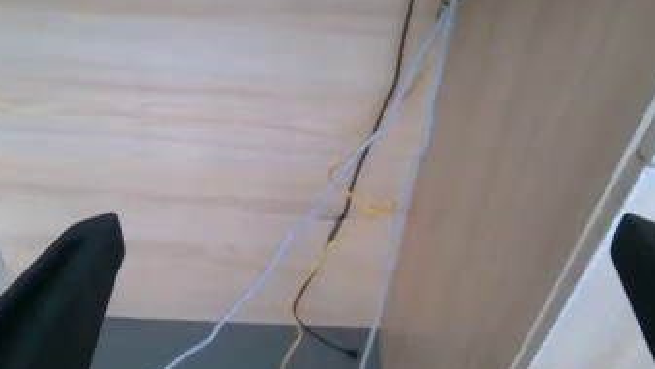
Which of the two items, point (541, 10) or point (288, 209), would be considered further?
point (288, 209)

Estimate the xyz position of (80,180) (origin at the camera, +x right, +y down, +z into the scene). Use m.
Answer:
(-0.393, -0.003, 1.041)

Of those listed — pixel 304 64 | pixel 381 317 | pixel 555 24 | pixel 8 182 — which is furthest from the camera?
pixel 381 317

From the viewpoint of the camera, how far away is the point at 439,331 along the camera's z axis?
2.587 feet

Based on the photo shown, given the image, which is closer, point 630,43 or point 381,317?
point 630,43

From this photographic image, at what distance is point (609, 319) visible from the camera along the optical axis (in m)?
0.459

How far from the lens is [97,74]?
0.927 metres

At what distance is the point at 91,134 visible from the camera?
3.240ft

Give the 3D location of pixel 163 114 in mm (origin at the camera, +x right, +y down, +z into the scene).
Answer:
(-239, -98, 966)

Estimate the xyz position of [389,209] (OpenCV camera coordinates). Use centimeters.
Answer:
(10.3, 4.5, 106.4)

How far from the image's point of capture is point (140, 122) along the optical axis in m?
0.974

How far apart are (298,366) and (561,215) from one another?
810 mm

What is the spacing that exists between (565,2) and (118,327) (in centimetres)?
101.1

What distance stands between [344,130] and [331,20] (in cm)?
17.1

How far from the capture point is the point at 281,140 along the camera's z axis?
3.248 feet

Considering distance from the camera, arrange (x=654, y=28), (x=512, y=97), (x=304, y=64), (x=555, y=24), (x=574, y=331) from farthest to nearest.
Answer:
(x=304, y=64) > (x=512, y=97) > (x=555, y=24) > (x=574, y=331) > (x=654, y=28)

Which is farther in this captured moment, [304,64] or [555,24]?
[304,64]

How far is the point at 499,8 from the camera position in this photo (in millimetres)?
694

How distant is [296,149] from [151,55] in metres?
0.246

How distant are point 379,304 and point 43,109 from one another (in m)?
0.665

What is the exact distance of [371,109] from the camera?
95.3 centimetres

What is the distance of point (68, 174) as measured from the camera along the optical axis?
3.399ft

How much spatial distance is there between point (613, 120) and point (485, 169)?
0.889ft
